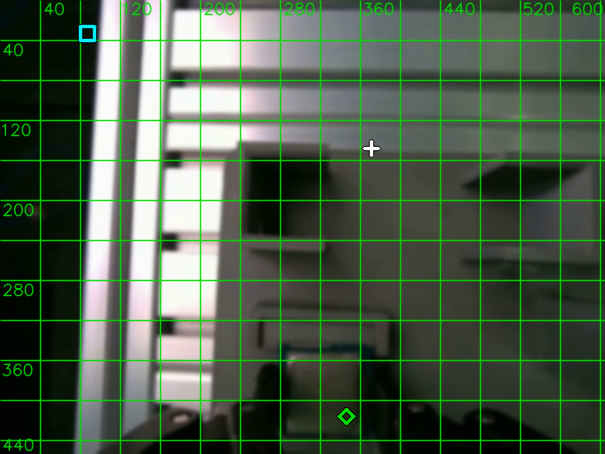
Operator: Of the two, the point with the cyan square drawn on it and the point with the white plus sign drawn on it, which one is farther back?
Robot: The point with the cyan square drawn on it is the more distant one.
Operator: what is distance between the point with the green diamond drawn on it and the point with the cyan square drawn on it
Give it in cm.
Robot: Straight line: 132.1 centimetres.
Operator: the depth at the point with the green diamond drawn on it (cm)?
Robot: The camera is 14.4 centimetres from the point with the green diamond drawn on it.
